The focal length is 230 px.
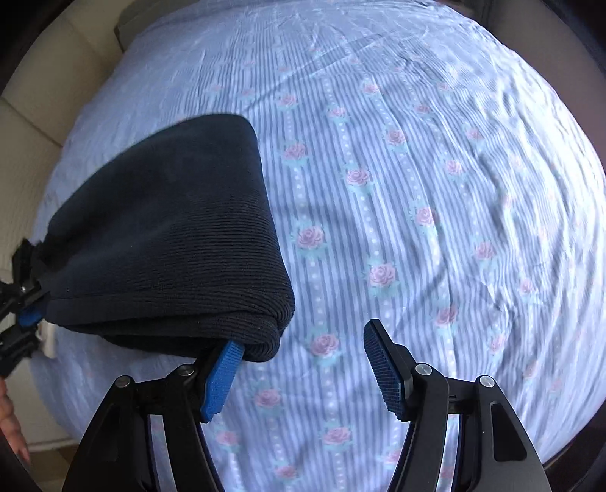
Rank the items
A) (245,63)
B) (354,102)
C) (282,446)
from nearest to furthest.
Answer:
(282,446)
(354,102)
(245,63)

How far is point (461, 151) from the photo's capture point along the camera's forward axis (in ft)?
0.631

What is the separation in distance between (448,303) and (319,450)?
17.2 cm

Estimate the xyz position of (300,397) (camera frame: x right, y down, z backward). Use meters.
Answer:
(-0.006, 0.115, -0.169)

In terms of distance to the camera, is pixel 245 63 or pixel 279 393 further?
pixel 245 63

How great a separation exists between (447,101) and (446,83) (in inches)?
1.98

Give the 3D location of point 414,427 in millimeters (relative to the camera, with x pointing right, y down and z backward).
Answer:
(30, 48, -48)

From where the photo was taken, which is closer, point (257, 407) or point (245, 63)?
point (257, 407)

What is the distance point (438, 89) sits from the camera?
0.212 metres

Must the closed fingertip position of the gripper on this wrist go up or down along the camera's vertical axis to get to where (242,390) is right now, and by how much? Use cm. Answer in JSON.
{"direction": "down", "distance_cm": 7.7}

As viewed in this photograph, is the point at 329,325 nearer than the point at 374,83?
Yes

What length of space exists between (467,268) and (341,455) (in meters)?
0.202

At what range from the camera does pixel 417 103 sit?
0.210 m

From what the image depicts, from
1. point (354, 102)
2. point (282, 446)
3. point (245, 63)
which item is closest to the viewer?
point (282, 446)

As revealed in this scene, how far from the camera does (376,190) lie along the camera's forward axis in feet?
0.647

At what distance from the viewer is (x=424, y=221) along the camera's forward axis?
18.7cm

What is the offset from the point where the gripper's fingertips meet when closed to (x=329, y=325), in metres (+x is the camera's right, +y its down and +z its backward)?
(0.017, 0.016, -0.051)

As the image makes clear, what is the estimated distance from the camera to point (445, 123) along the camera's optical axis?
0.200m

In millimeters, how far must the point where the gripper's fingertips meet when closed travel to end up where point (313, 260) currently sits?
73

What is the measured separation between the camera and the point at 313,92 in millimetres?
228

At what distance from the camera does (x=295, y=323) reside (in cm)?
18.4

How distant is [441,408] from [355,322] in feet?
0.417

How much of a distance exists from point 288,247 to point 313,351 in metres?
0.088

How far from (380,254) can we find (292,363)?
4.53 inches

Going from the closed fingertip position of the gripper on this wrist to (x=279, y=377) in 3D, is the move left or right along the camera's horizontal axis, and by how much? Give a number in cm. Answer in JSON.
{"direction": "left", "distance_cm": 2.4}

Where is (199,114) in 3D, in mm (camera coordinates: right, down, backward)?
(-146, -196, -245)

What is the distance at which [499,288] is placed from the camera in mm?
163
